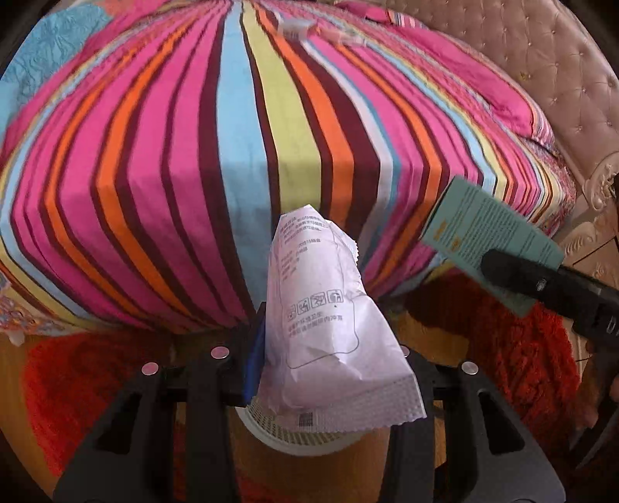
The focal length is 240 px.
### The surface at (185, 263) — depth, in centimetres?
18.3

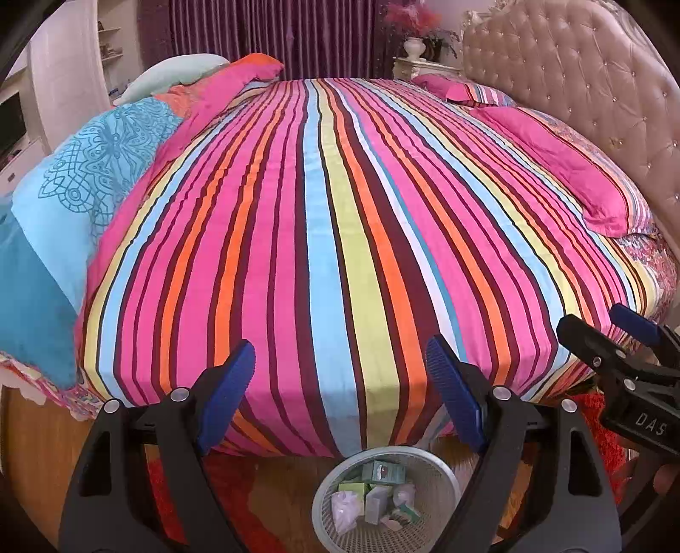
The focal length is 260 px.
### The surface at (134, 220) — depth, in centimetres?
34.0

